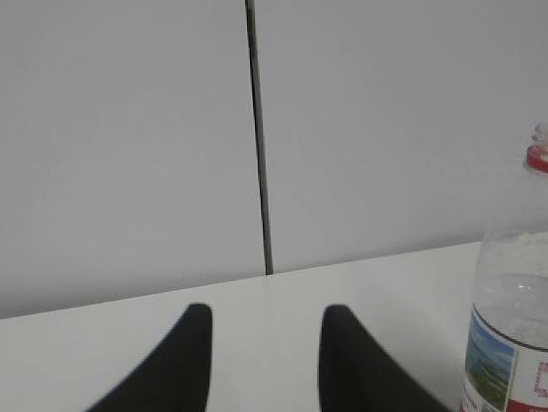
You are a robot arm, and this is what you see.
Input: Give me the direct distance from pixel (x=387, y=403) to the bottle at pixel (x=523, y=333). Measure in m. Round it.
Output: 0.19 meters
Input: Depth estimate for pixel (x=387, y=403), please. Measure in m. Round it.
Output: 0.08 meters
Input: How big is the depth gap between pixel (x=391, y=269) and the bottle at pixel (x=523, y=333)? Measure in m. Round it.
Output: 0.29 meters
